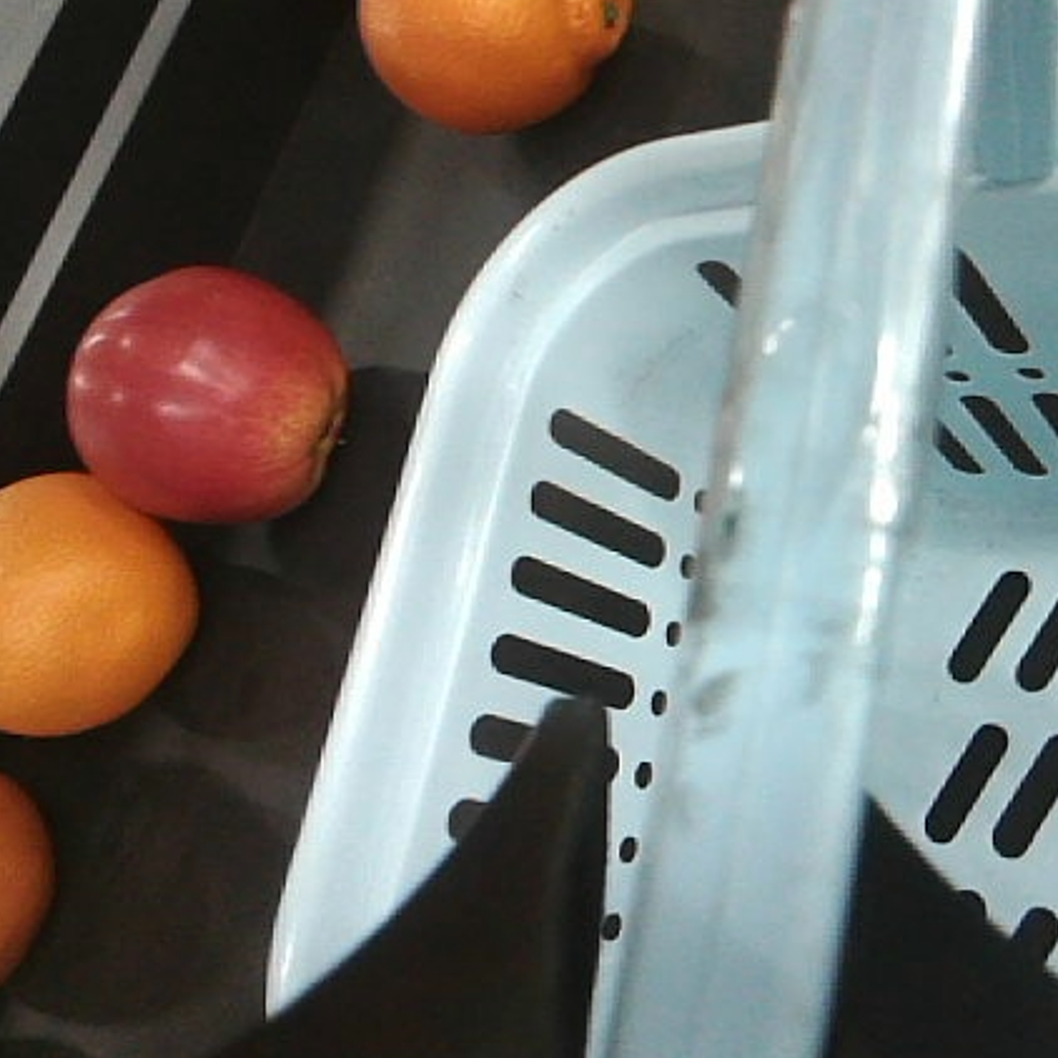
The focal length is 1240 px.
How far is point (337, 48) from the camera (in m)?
0.575
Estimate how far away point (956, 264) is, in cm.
23.6
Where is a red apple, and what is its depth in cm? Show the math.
Location: (209, 377)
Edges: (176, 518), (237, 272)
Size in the image = √((237 - 176)² + (518 - 272)²) = 253 px
Physical size ≈ 8.9 cm
Depth = focal length · physical size / size in the image = 1240 · 8.9 / 253 = 43.6 cm
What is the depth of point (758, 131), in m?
0.226
